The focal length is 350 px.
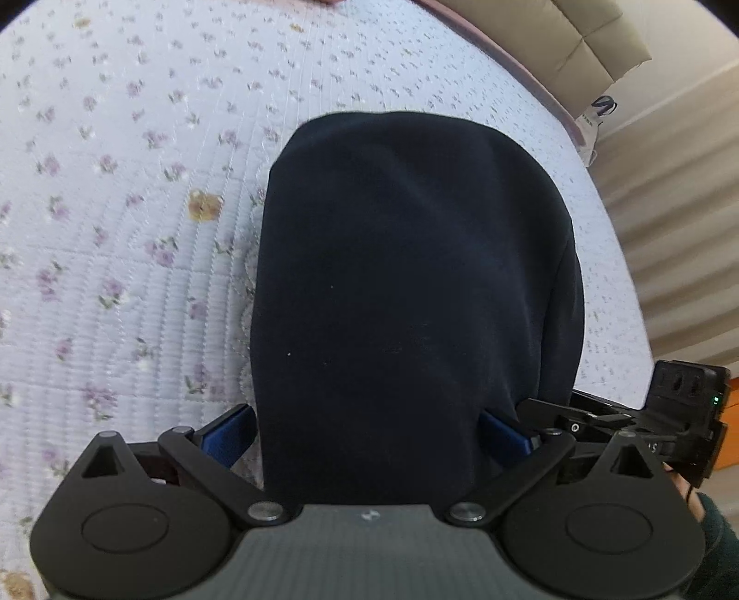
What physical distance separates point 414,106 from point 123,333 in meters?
0.359

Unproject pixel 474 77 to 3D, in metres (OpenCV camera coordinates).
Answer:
(0.213, -0.503, 0.547)

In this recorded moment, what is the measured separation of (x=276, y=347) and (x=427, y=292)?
0.059 m

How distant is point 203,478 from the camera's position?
0.215 feet

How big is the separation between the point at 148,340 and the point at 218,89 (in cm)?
18.9

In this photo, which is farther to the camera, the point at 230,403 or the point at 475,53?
the point at 475,53

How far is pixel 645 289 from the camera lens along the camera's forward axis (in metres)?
1.129

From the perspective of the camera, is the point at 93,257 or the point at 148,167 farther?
the point at 148,167

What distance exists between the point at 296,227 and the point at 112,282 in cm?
9.1

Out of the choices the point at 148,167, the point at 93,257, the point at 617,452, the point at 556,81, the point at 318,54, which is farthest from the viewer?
the point at 556,81

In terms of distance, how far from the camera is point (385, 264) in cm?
12.4

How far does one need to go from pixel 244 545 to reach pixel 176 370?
10.7 cm

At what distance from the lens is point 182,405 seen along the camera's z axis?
0.424 feet

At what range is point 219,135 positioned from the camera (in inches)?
7.14

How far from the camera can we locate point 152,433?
118 millimetres

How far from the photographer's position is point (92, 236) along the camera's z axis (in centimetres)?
12.2

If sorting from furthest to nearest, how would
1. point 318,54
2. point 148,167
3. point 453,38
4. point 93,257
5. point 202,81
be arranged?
point 453,38 → point 318,54 → point 202,81 → point 148,167 → point 93,257

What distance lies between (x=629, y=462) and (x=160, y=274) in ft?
0.638

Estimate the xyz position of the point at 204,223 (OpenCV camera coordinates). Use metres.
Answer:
(-0.087, -0.053, 0.161)

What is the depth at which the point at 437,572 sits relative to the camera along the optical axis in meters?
0.042

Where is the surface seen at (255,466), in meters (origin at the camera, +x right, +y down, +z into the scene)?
(-0.051, 0.064, 0.138)

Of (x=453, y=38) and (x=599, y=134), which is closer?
(x=453, y=38)

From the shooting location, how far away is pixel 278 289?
0.412 ft
